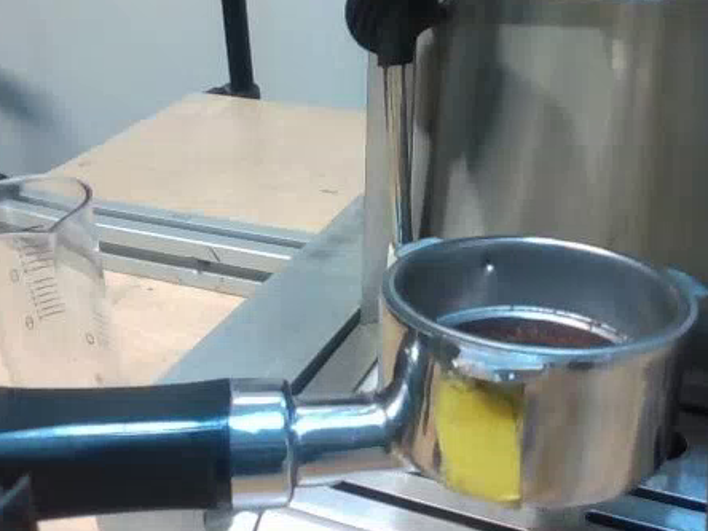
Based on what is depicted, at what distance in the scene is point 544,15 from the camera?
12.41 inches

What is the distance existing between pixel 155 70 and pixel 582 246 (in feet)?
4.162

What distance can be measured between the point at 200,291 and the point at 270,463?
357mm

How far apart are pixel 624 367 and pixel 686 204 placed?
174mm

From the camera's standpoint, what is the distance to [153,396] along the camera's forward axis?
0.189 m

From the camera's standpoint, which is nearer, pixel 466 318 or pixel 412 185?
pixel 466 318

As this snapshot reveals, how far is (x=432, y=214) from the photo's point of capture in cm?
36.3

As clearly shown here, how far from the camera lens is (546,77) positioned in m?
0.323

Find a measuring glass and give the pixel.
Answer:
[40, 283]

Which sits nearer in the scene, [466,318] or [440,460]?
[440,460]

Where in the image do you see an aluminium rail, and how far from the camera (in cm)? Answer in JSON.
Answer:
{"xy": [144, 227], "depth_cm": 55.1}

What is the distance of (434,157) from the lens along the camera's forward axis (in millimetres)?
353

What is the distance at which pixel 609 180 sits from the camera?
1.077 ft

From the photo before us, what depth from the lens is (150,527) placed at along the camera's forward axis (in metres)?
0.339

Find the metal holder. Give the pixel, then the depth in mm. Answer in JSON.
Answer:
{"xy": [534, 378], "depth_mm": 161}

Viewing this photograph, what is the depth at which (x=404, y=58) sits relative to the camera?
0.330 metres

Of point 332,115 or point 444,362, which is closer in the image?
point 444,362

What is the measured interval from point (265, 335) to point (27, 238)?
10.1 centimetres

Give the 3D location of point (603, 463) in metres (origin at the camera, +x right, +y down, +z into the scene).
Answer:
(0.044, 0.035, 0.171)

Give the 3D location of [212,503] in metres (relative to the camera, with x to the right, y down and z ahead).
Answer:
(-0.027, 0.046, 0.187)
